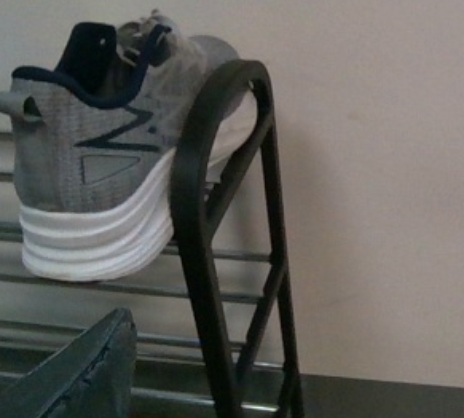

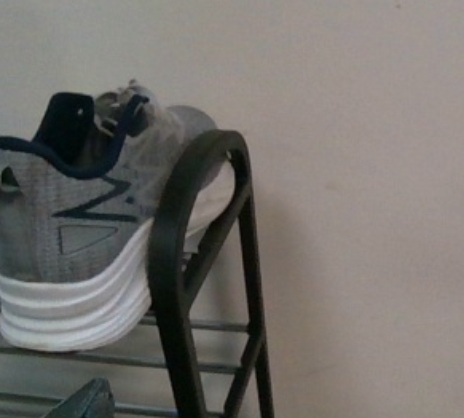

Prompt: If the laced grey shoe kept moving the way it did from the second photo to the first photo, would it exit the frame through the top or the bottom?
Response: the top

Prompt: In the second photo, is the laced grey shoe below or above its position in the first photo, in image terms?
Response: below

